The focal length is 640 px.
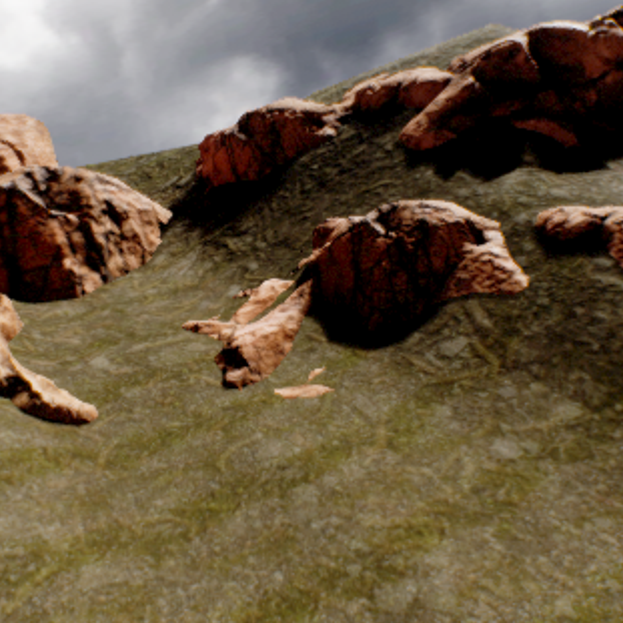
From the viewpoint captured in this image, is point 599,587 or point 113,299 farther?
point 113,299

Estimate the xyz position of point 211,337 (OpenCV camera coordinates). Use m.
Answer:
(-3.53, 0.85, 22.12)

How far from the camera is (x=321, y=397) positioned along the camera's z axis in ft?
59.7

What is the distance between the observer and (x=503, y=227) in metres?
21.6

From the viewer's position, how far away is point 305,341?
2080 centimetres

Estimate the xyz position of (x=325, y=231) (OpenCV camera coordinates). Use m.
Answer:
(0.46, -3.08, 24.13)

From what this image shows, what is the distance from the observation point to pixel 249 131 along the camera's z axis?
108 feet

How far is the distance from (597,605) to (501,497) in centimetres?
278

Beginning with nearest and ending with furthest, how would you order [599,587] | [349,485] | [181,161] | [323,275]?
[599,587], [349,485], [323,275], [181,161]

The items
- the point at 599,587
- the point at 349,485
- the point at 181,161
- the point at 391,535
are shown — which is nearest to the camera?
the point at 599,587

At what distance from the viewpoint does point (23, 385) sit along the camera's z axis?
17790 millimetres

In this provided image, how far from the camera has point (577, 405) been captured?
16241 millimetres

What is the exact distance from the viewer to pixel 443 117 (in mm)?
26695

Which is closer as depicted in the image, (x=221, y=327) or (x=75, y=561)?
(x=75, y=561)

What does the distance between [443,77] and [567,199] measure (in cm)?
1006

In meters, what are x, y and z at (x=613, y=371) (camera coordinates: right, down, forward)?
(7.24, 1.38, 16.48)

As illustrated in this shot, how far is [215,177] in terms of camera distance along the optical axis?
111ft

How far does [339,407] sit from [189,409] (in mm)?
4182

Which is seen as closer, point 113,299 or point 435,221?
point 435,221

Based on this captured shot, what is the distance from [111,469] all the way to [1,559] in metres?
3.53

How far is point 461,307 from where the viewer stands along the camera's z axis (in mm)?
19831

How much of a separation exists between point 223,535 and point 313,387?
580cm

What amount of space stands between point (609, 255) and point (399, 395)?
7.48m
